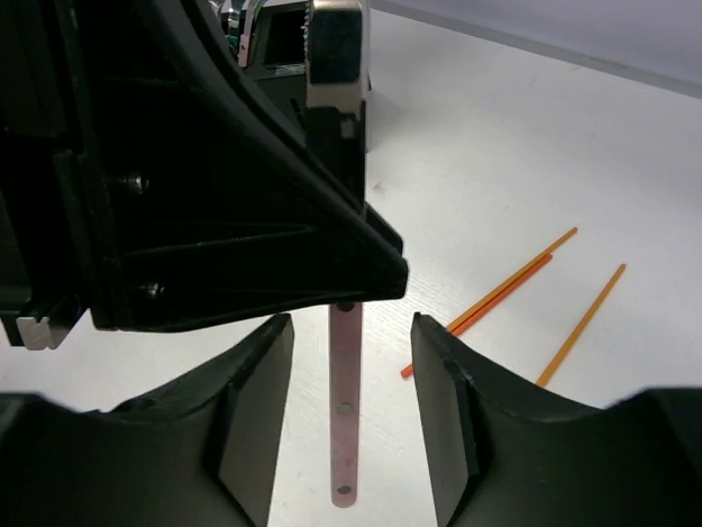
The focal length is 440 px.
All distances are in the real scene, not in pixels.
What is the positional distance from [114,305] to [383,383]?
33.0 cm

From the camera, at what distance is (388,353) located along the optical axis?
0.422 meters

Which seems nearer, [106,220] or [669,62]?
[106,220]

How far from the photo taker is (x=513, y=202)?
462 mm

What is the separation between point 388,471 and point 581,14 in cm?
53.5

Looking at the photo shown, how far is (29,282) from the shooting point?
98 mm

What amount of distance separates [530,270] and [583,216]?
81mm

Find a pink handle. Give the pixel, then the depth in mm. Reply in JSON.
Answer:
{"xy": [345, 410], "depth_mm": 156}

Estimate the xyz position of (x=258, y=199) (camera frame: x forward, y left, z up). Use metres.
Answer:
(0.114, 0.024, 0.016)

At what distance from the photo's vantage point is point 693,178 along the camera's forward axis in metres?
0.435

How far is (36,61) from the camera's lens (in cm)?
8.3

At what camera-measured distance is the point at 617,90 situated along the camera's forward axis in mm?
493

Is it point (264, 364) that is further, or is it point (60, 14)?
point (264, 364)

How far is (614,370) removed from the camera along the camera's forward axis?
37.9cm

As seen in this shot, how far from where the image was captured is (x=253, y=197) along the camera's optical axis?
0.113 meters

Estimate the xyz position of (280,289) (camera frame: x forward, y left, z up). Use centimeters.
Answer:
(12.8, 2.0, -0.7)

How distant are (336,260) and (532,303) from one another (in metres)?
0.340

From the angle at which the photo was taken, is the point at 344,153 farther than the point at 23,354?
No
